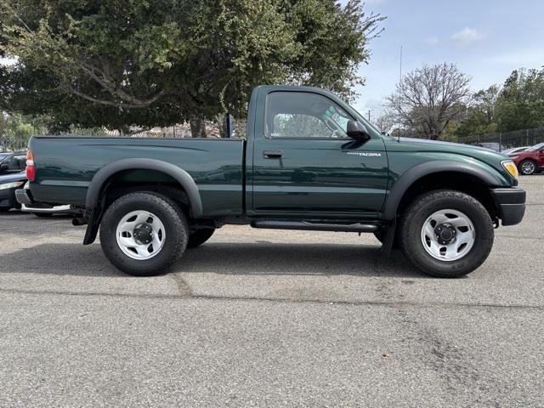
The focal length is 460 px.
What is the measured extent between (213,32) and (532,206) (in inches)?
347

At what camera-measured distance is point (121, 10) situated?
9070mm

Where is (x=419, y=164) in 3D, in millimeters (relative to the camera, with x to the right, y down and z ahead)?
(1572, -421, 4867)

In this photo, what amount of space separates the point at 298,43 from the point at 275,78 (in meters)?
0.91

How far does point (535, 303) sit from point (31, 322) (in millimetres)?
4384

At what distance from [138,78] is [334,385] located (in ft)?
33.4

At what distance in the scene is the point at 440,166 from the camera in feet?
15.8

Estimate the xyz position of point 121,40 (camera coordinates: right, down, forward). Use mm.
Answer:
(-2886, -3148, 8781)

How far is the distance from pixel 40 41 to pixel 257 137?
5935mm

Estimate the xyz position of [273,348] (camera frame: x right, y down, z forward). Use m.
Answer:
(0.01, 1.02, 3.21)

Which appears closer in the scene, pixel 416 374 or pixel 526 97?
pixel 416 374

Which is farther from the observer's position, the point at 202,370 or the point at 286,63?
the point at 286,63

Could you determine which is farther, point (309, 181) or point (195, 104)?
point (195, 104)

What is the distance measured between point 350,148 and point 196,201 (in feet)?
5.81

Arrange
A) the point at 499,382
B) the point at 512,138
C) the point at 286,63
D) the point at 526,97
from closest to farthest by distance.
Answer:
the point at 499,382, the point at 286,63, the point at 512,138, the point at 526,97

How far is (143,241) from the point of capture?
5098 mm

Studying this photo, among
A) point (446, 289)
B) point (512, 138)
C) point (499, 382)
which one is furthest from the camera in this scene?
point (512, 138)

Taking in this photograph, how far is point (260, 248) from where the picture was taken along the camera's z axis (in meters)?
6.78

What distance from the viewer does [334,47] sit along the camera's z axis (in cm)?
1168

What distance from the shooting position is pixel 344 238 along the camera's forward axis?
25.2ft

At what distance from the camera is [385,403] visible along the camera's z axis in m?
2.52

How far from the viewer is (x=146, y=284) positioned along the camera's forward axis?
483 centimetres

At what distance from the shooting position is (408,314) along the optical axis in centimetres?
392
